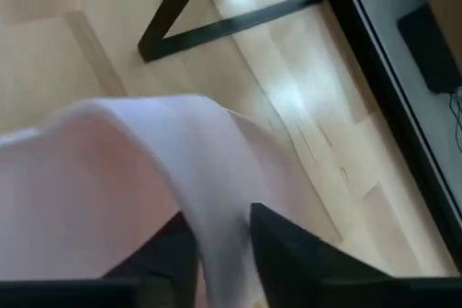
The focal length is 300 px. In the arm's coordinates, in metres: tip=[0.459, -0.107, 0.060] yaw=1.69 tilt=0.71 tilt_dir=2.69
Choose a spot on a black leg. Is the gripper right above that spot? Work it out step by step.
Black leg: pixel (156, 46)
Going straight down, the gripper lands at: (232, 216)
Error right in the image ≈ -0.013 m
Error up in the image ≈ 0.108 m
Image right, in the arm's axes = (cos(yaw), sin(yaw)) = (cos(1.69), sin(1.69)) = (-0.119, 0.993)
Image up, in the arm's axes = (-sin(yaw), cos(yaw)) = (-0.993, -0.119)
Move = error right · image right + error up · image up = -0.013 · (-0.119, 0.993) + 0.108 · (-0.993, -0.119) = (-0.106, -0.026) m
New position = tip + move = (0.459, -0.107) + (-0.106, -0.026) = (0.353, -0.133) m
Distance to move = √((-0.106)² + (-0.026)²) = 0.109 m
Lined up (within 0.02 m)? 0.109 ≥ 0.02, so no
